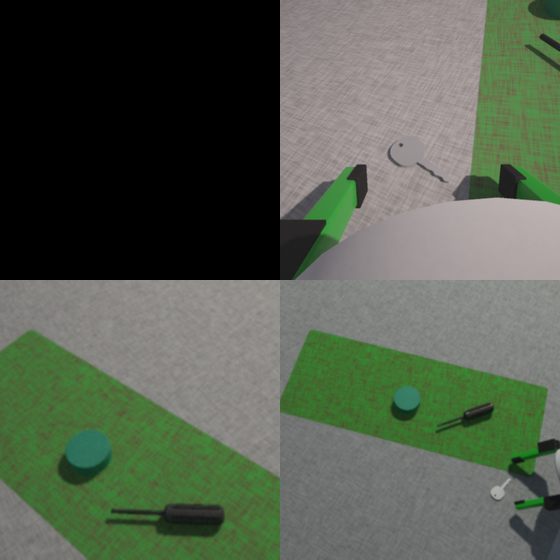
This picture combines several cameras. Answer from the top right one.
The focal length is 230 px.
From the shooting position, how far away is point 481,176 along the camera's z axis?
0.162 m

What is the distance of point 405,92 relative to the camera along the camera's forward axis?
0.220 metres

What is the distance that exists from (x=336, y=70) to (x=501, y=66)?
0.579 feet

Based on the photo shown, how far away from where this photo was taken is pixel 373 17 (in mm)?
314

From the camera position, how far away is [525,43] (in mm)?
247

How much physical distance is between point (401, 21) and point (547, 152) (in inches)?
9.60

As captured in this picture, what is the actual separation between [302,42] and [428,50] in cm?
17.0

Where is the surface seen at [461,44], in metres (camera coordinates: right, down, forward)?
(0.047, -0.108, 0.258)

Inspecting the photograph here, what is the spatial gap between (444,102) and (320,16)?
258 mm

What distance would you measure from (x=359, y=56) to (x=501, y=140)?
0.609ft

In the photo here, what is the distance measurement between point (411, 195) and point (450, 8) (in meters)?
0.268

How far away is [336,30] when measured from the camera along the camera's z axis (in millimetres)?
304

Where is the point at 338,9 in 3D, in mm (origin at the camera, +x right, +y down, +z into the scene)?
(-124, -200, 342)

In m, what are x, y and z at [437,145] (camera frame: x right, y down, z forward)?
(0.013, 0.004, 0.181)

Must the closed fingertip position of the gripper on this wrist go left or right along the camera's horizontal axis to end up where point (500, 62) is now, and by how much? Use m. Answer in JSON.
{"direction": "right", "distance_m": 0.073}

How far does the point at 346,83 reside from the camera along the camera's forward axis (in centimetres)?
23.7

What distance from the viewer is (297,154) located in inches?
7.38

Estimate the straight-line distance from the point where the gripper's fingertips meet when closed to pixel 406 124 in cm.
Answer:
6.6

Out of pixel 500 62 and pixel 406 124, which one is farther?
pixel 500 62

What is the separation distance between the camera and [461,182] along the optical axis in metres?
0.161

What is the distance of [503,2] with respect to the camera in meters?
0.303
